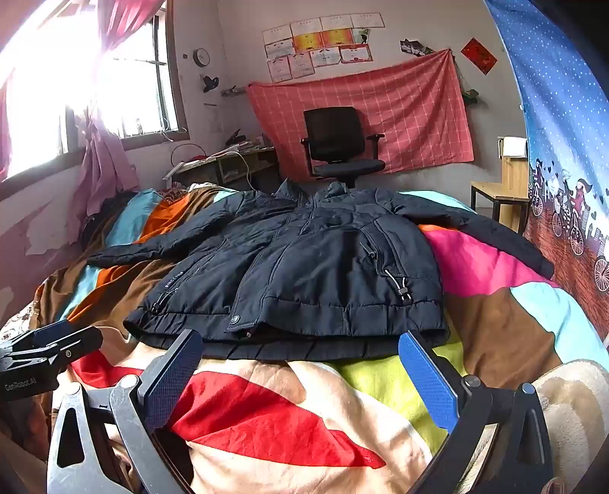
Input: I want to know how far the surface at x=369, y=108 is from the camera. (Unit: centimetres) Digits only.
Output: 160.9
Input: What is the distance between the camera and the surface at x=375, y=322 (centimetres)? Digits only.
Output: 23.7
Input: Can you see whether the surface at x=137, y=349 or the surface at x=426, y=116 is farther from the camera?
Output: surface at x=426, y=116
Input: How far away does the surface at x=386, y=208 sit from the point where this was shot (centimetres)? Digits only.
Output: 55.5
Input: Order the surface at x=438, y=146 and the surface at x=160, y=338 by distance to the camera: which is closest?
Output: surface at x=160, y=338
